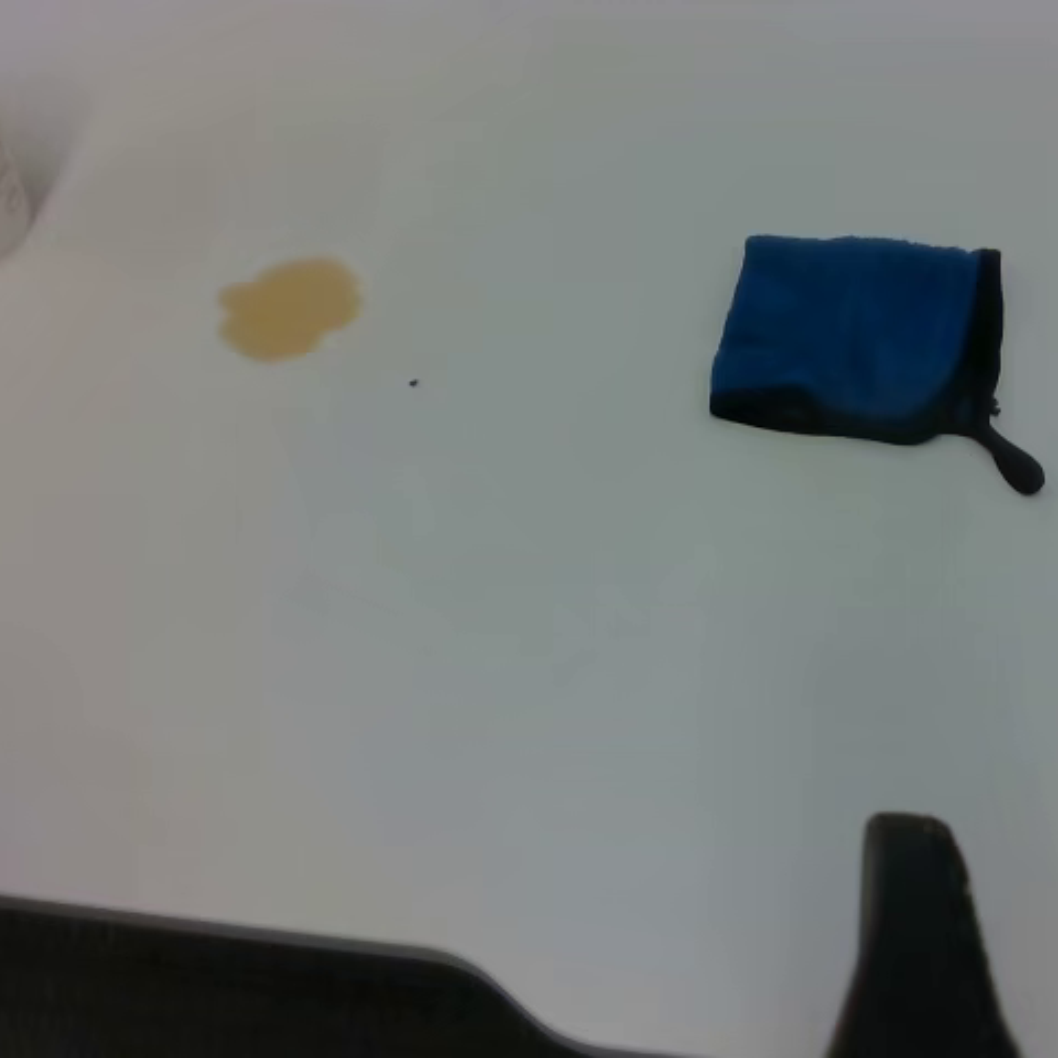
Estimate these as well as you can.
If the stain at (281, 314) is to end up where the blue rag is now, must it go right or left in the camera view? Right
Splitting the image down the middle and listing items per half, on which half's list, right or left, does the blue rag not appear? Left
